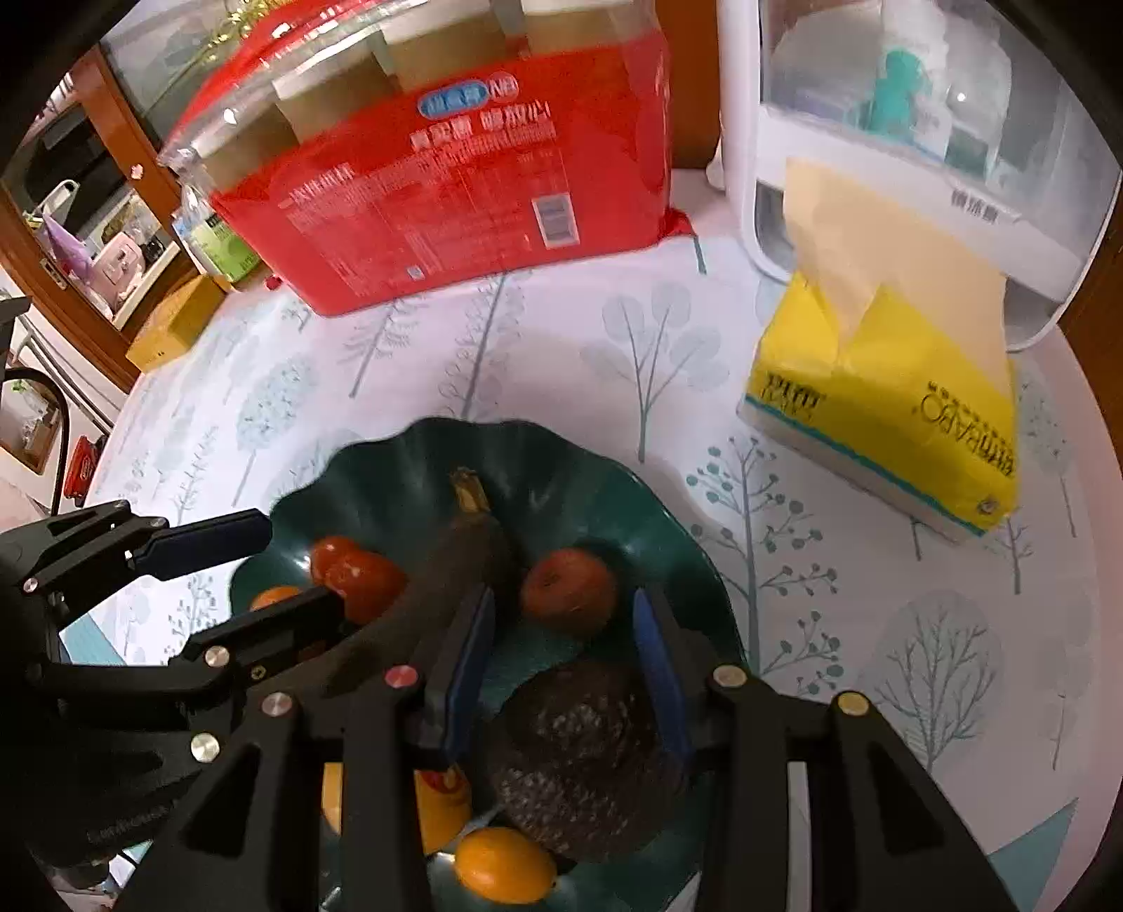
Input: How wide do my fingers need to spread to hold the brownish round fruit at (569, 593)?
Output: 3.3 cm
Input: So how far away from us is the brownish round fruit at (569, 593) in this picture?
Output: 13.6 cm
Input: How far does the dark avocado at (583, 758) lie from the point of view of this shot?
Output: 9.1 cm
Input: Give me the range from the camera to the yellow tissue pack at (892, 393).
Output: 12.0 cm
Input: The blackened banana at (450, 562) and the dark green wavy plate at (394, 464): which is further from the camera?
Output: The dark green wavy plate
